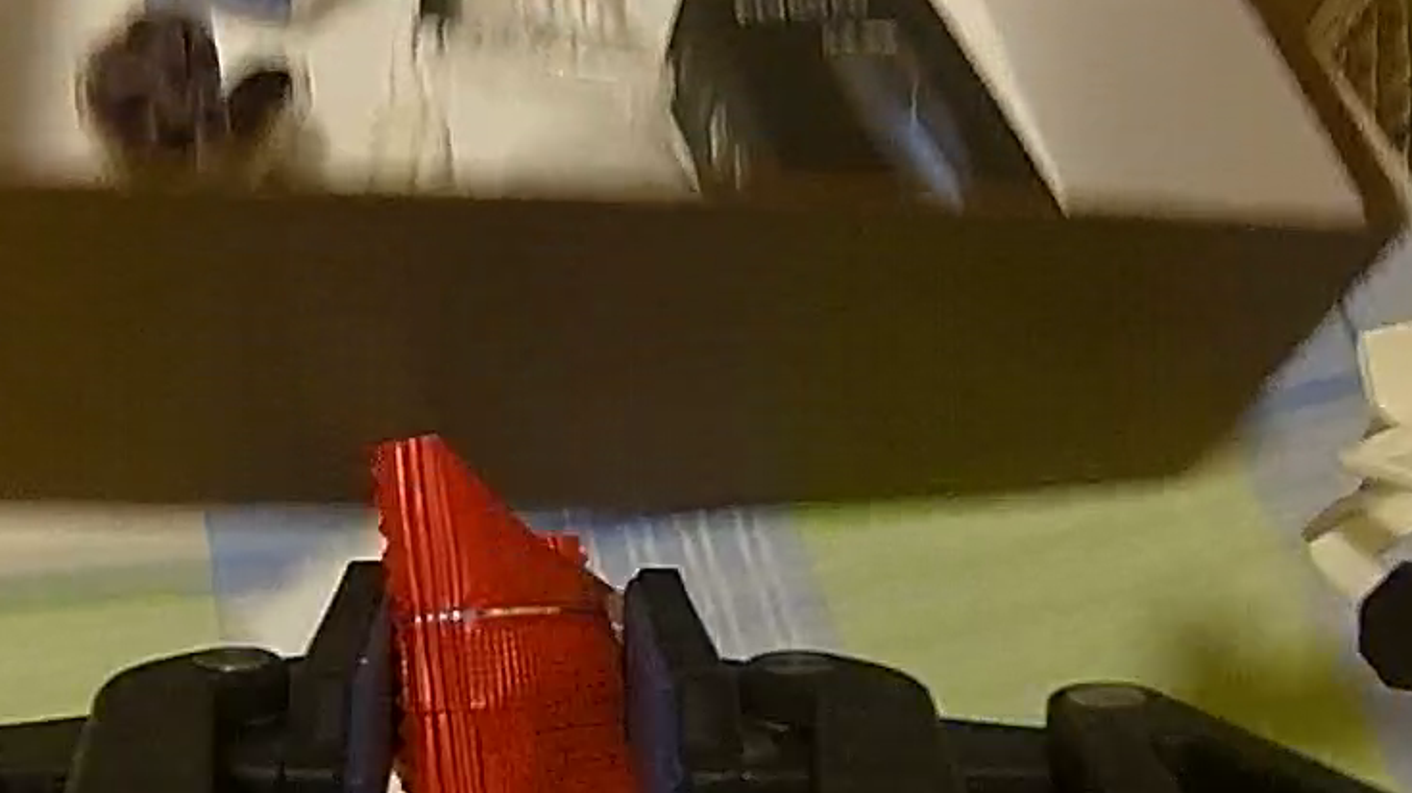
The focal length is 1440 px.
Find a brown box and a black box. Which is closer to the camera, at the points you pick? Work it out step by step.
Brown box: at (56, 329), depth: about 26.5 cm
Black box: at (794, 77), depth: about 39.0 cm
Depths: 26.5 < 39.0
Closer to the camera: brown box
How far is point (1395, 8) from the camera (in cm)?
87.1
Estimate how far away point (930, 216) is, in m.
0.263
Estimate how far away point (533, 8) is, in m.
0.434
